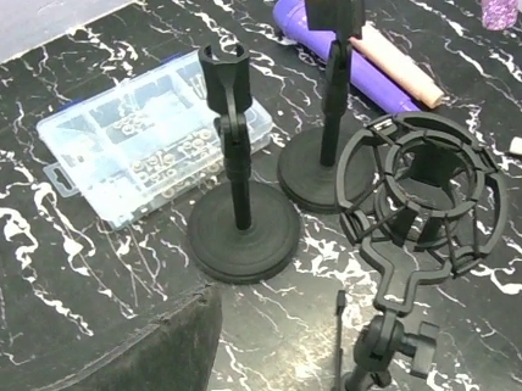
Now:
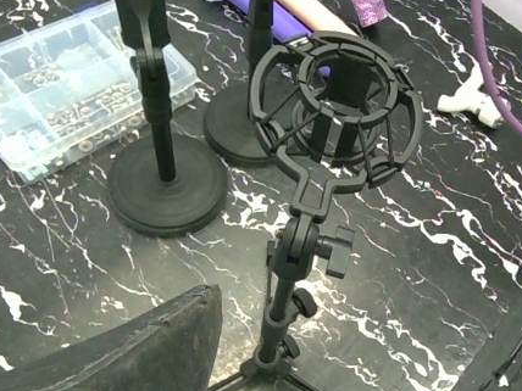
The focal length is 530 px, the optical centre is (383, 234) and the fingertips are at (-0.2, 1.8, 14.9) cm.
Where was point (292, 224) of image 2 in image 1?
[376, 319]
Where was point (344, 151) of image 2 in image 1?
[428, 237]
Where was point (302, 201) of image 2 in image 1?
[387, 295]
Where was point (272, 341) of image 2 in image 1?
out of view
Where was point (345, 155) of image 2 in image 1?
[429, 240]
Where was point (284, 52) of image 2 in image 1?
[369, 136]
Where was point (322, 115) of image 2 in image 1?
[408, 208]
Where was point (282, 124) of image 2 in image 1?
[366, 212]
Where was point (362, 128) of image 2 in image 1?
[449, 220]
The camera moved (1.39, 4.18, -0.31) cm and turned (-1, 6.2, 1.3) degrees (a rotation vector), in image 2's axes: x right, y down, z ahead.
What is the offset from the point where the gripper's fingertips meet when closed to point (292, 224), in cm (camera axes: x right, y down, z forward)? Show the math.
Match in image 1: (376, 319)
Lens distortion: small
With the camera's turn undone = (376, 319) rotated by (1, -6.2, -1.3) degrees = (320, 311)
Shift in y = 311 − 224 = 87 px
Pixels from centre = 311 − 234 = 77 px
Depth = (focal length × move down − pixels from centre × move ahead) ÷ shift = (530 × 4.18 − 77 × (-0.31)) ÷ 87 = (2215.4 − (-23.87)) ÷ 87 = 2239.27 ÷ 87 = 25.7 cm
Right of the camera = (x − centre x) × depth ÷ focal length = (292 − 383) × 25.7 ÷ 530 = -4.4 cm
Down from the camera = (y − centre y) × depth ÷ focal length = (224 − 234) × 25.7 ÷ 530 = -0.5 cm
Offset = (right, down, depth) − fingertips = (-4.4, -0.5, 25.7) − (-0.2, 1.8, 14.9) = (-4.2, -2.3, 10.8) cm
Would the fingertips close on that exact spot? no
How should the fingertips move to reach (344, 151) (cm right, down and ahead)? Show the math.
Match in image 1: (428, 237)
Lens distortion: small
With the camera's turn undone = (428, 237) rotated by (1, -6.2, -1.3) degrees = (370, 227)
Shift in y = 227 − 151 = 76 px
Pixels from centre = 227 − 234 = -7 px
Depth = (focal length × move down − pixels from centre × move ahead) ÷ shift = (530 × 4.18 − (-7) × (-0.31)) ÷ 76 = (2215.4 − 2.17) ÷ 76 = 2213.23 ÷ 76 = 29.1 cm
Right of the camera = (x − centre x) × depth ÷ focal length = (344 − 383) × 29.1 ÷ 530 = -2.1 cm
Down from the camera = (y − centre y) × depth ÷ focal length = (151 − 234) × 29.1 ÷ 530 = -4.6 cm
Offset = (right, down, depth) − fingertips = (-2.1, -4.6, 29.1) − (-0.2, 1.8, 14.9) = (-1.9, -6.4, 14.2) cm
Would the fingertips close on that exact spot? no
